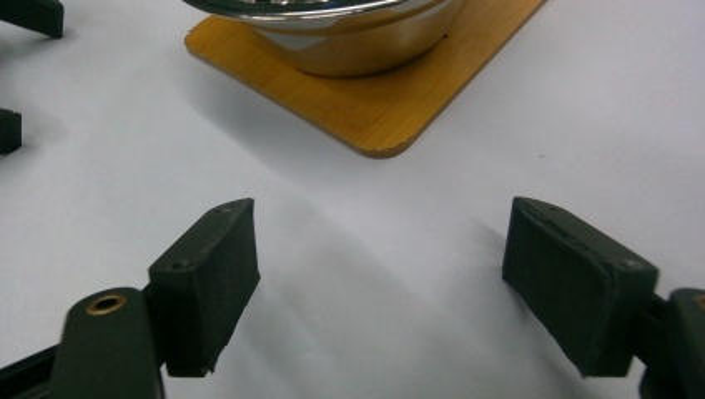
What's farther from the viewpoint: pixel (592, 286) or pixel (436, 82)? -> pixel (436, 82)
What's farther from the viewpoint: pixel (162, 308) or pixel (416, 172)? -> pixel (416, 172)
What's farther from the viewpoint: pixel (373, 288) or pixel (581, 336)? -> pixel (373, 288)
